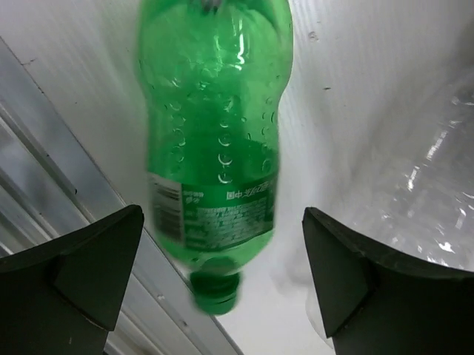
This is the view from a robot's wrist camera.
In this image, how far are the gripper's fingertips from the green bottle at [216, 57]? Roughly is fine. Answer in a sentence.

The Euclidean distance from the gripper fingertips to the green bottle at [216, 57] is 77 mm.

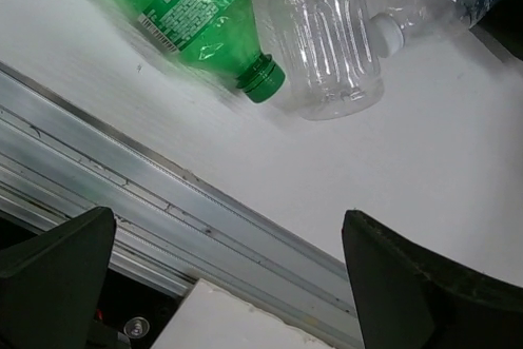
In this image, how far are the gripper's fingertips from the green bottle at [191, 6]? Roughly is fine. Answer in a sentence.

The Euclidean distance from the gripper fingertips to the green bottle at [191, 6] is 144 mm.

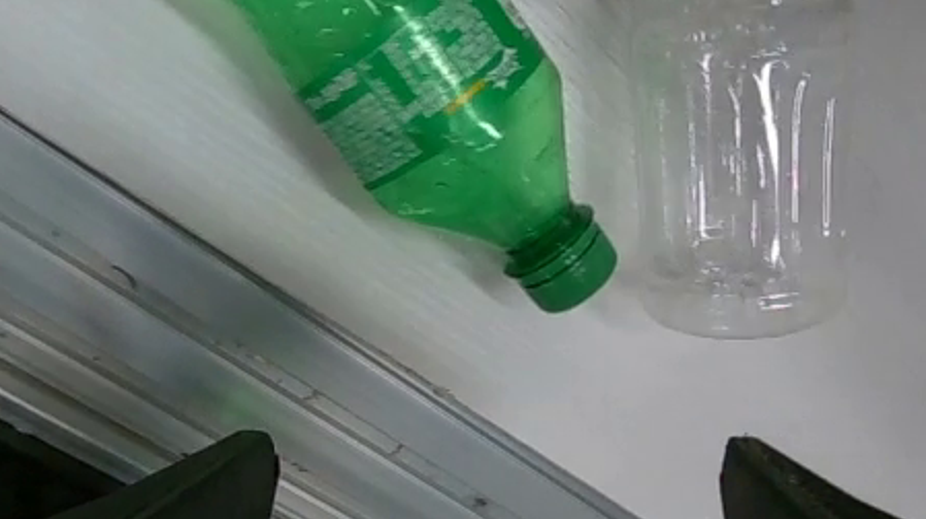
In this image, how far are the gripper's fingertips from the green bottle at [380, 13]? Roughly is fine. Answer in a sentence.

The Euclidean distance from the gripper fingertips to the green bottle at [380, 13] is 111 mm.

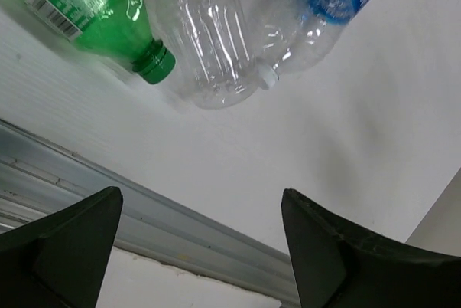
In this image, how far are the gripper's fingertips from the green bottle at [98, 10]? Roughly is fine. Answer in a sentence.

The Euclidean distance from the gripper fingertips to the green bottle at [98, 10] is 125 mm.

